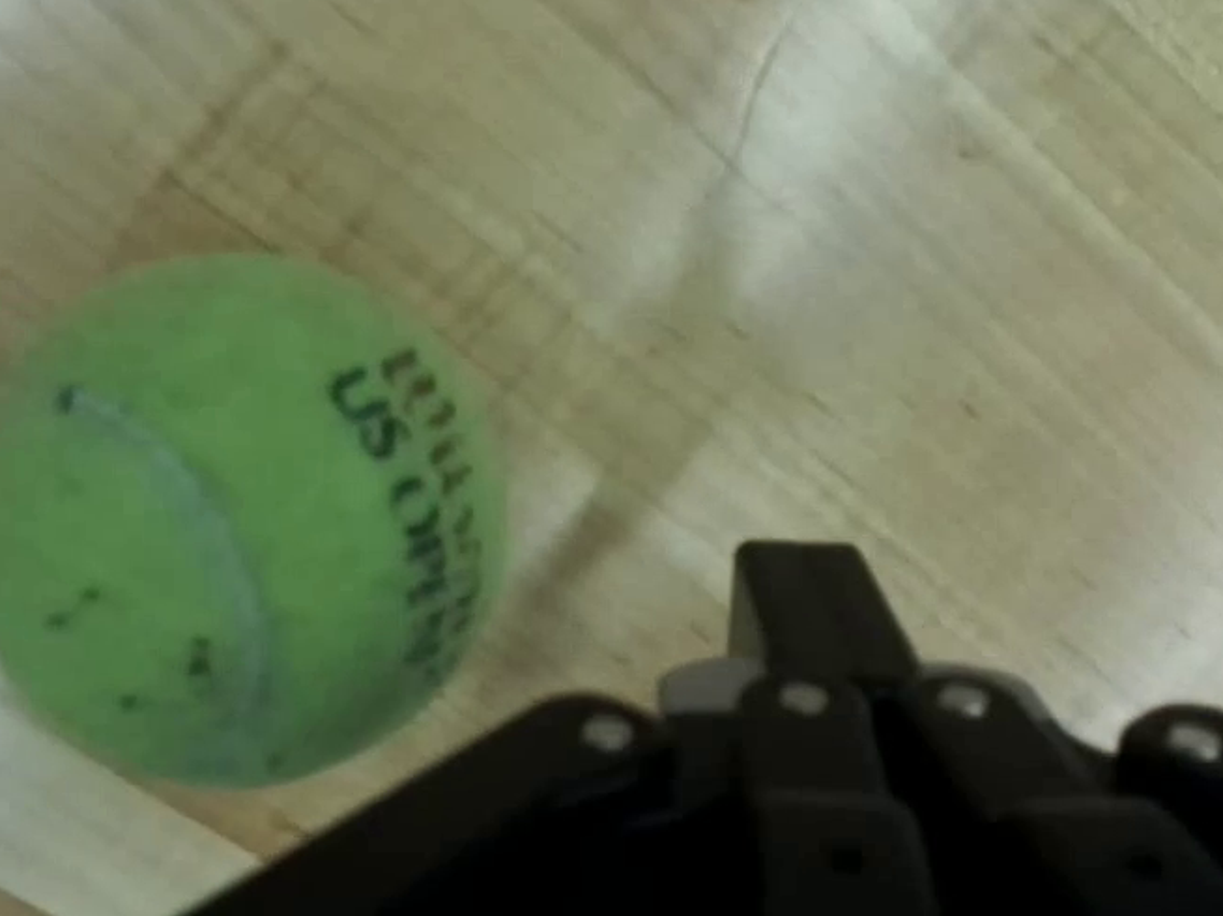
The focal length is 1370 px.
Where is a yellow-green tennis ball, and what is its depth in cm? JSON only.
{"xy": [236, 522], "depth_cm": 14.1}
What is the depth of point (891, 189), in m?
0.206
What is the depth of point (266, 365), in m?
0.146
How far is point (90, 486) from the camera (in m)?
0.141
